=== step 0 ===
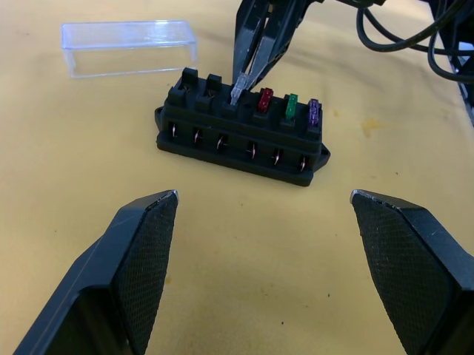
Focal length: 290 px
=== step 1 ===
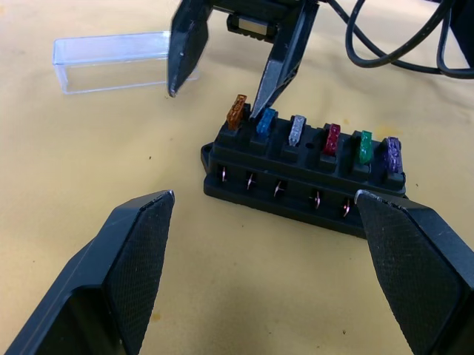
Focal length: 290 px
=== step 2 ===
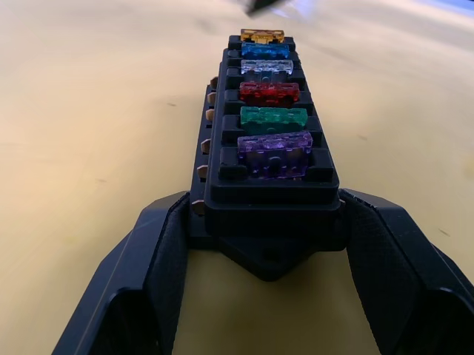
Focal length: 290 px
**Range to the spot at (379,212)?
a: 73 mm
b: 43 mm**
a

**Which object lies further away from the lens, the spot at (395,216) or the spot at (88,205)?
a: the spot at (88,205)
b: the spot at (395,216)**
a

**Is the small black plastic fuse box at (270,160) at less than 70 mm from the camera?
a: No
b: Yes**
a

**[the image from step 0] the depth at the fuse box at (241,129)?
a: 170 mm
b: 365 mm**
a

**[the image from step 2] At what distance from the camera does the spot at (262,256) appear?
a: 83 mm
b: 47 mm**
a

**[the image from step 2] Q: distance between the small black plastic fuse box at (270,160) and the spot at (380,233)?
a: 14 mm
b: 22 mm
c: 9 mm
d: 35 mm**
d

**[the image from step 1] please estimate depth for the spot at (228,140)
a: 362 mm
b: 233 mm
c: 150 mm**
c

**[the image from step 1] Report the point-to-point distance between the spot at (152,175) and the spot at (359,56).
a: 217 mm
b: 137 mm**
a

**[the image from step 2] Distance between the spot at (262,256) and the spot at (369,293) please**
29 mm

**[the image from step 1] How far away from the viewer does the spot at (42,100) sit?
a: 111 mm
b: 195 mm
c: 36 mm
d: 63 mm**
b

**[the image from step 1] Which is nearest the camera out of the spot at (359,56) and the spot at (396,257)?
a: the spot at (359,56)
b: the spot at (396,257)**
b

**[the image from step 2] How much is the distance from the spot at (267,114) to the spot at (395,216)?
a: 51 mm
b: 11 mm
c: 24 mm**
a

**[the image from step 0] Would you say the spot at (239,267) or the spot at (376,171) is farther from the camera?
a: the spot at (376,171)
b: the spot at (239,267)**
a

